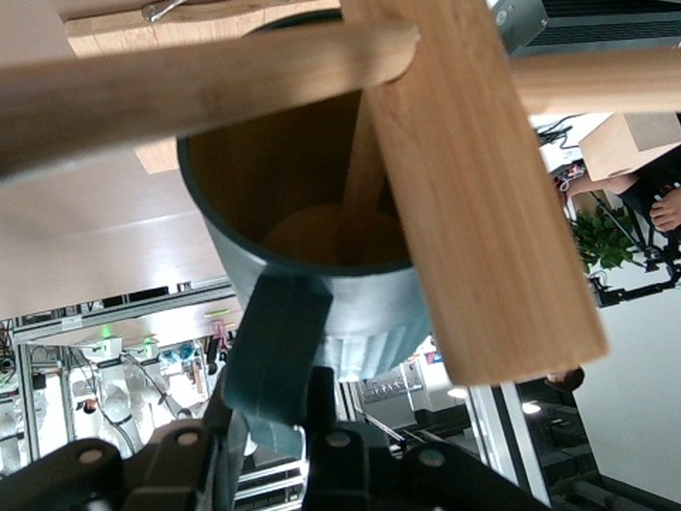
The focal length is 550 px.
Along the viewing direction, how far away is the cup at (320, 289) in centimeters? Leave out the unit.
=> 12.6
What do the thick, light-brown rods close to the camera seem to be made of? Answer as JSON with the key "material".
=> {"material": "wood"}
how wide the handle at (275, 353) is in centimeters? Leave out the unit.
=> 1.8
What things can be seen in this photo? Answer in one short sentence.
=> There is a mug with a dark teal handle, wooden rods, black gripper parts, a green plant, a metal frame, white robot arms and part of a person.
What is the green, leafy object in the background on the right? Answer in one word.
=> Plant
